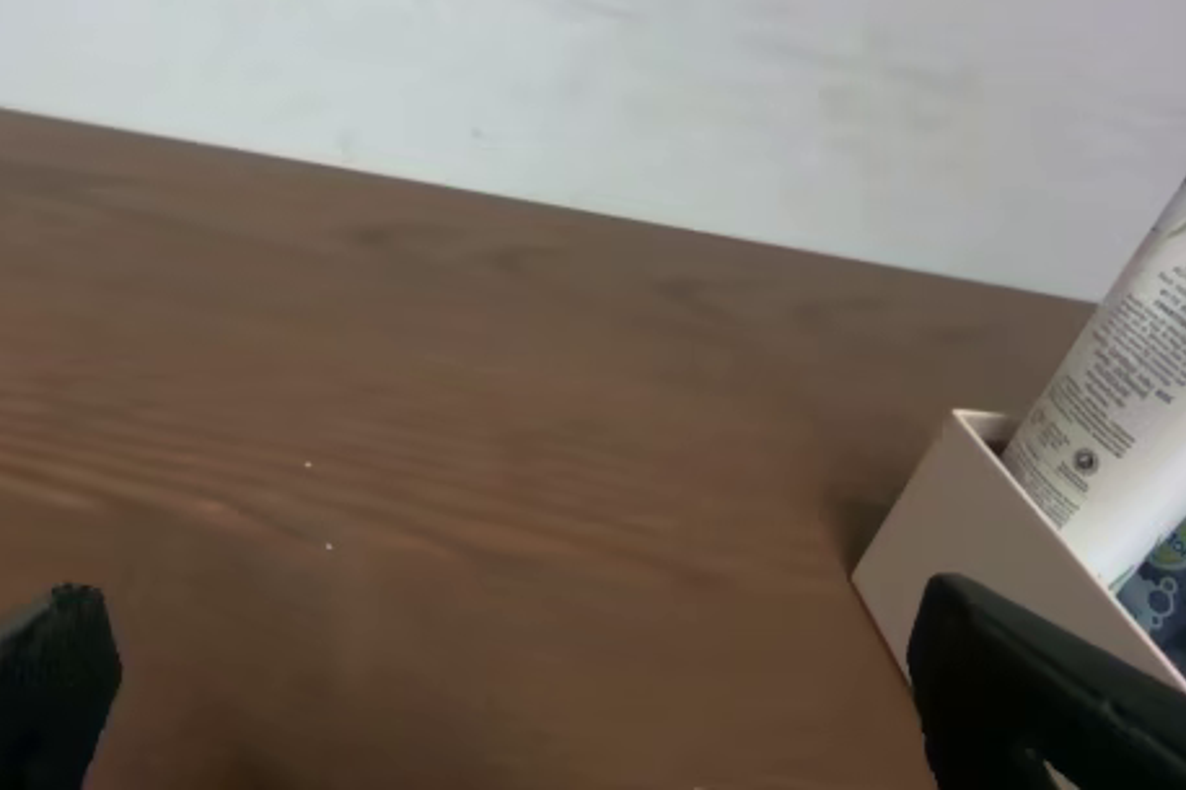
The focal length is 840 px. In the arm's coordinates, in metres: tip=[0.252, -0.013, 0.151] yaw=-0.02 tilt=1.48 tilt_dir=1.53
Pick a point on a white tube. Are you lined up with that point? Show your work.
White tube: at (1176, 350)
Where the gripper would land if it went straight down: below the picture
Offset right in the picture ~ 0.202 m
Offset up in the picture ~ 0.136 m
Picture right, in the arm's axes = (cos(yaw), sin(yaw)) = (cos(-0.02), sin(-0.02)) = (1.000, -0.020)
Picture up, in the arm's axes = (-sin(yaw), cos(yaw)) = (0.020, 1.000)
Move = offset right * picture right + offset up * picture up = 0.202 * (1.000, -0.020) + 0.136 * (0.020, 1.000) = (0.205, 0.132) m
New position = tip + move = (0.252, -0.013) + (0.205, 0.132) = (0.457, 0.119) m
Length of the move = sqrt(0.205**2 + 0.132**2) = 0.244 m
Lined up (within 0.02 m)? 0.244 >= 0.02, so no
